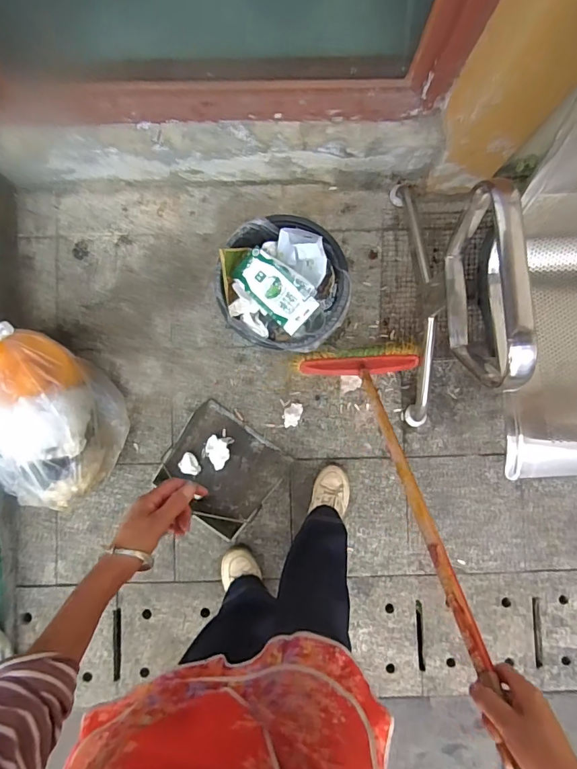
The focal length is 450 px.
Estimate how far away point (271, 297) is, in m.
0.88
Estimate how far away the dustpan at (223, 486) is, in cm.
113.9
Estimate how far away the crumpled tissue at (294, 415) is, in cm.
117.1
